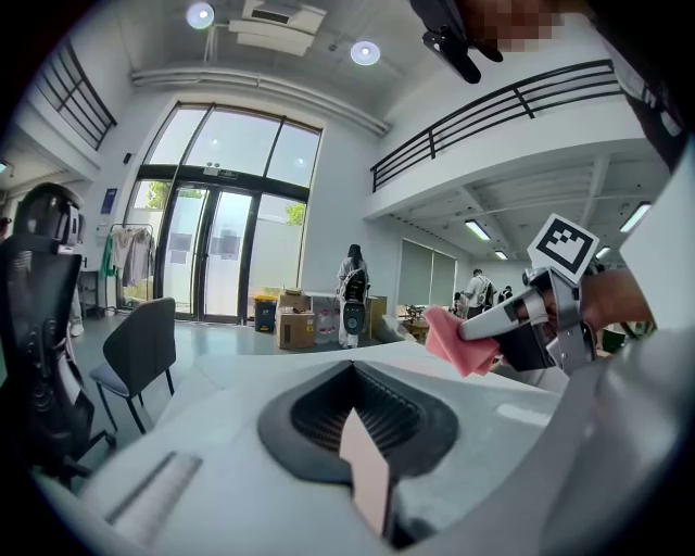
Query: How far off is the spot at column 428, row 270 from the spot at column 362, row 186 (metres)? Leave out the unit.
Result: 2.90
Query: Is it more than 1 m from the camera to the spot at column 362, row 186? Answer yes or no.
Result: Yes.
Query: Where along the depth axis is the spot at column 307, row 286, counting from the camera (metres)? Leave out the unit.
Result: 2.76
